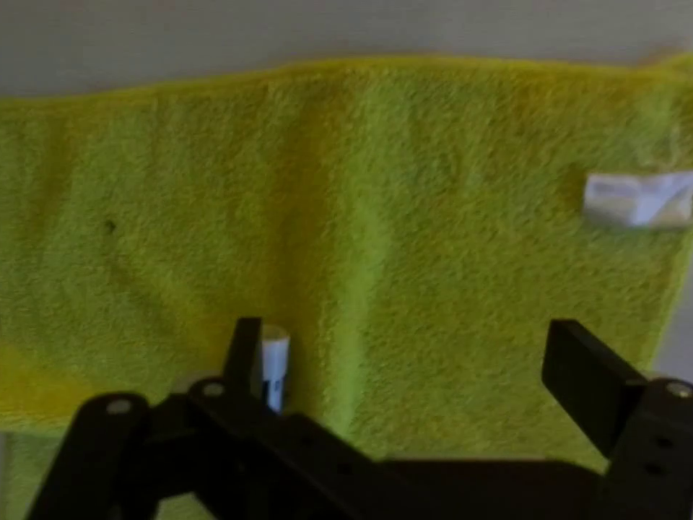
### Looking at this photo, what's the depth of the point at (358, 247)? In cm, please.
21.6 cm

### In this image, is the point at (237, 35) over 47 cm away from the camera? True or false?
false

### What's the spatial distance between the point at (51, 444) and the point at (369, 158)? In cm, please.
23.0 cm

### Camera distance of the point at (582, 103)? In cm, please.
19.2 cm

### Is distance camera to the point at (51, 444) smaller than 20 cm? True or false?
false

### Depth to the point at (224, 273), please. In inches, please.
9.1 in

